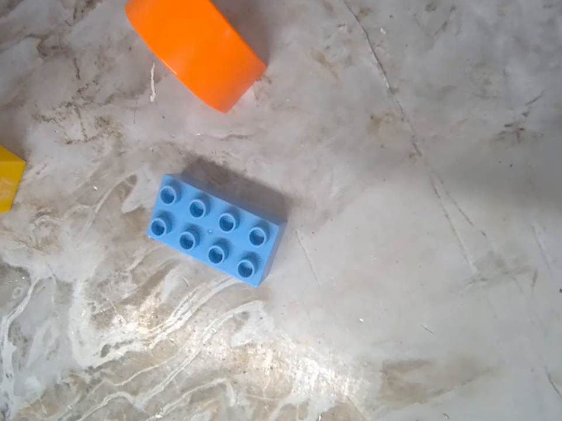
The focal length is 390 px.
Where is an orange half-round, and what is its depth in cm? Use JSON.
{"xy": [188, 35], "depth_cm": 16.7}
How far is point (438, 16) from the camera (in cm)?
18.0
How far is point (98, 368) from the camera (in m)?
0.242
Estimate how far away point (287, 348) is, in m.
0.217
